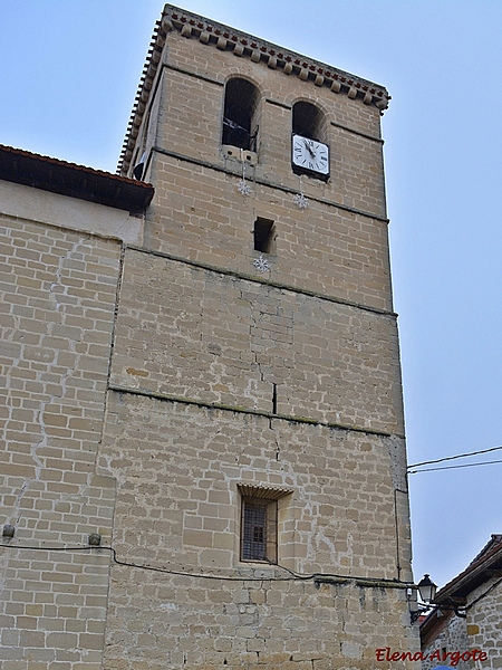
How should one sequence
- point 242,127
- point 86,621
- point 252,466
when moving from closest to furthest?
point 86,621 < point 252,466 < point 242,127

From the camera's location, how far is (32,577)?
7246 mm

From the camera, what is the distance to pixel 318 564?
8398 mm

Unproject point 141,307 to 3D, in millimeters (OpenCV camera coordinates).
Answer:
(-1328, -330, 8930)

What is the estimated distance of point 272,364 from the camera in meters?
9.33

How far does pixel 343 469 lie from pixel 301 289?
2.49 metres

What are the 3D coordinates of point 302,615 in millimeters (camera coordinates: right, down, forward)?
(569, 3075, 8102)

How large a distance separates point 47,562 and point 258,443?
8.90 feet

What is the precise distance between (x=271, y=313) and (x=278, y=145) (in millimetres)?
2978

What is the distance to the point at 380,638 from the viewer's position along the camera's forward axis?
8359 millimetres

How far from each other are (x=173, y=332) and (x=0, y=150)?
3002 millimetres

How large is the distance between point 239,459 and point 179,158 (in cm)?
431

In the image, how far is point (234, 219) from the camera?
10.1 meters

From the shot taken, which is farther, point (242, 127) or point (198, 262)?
point (242, 127)

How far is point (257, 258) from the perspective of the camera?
394 inches

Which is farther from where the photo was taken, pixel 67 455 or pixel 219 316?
pixel 219 316

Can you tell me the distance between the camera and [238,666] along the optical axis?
7641mm

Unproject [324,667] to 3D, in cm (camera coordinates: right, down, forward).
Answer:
(79, 357, 794)

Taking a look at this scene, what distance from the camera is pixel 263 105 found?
11.5 m

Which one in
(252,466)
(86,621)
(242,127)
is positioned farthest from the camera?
(242,127)

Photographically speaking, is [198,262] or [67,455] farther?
[198,262]

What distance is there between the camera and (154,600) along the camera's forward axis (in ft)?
24.8

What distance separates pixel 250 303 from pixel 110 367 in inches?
82.8
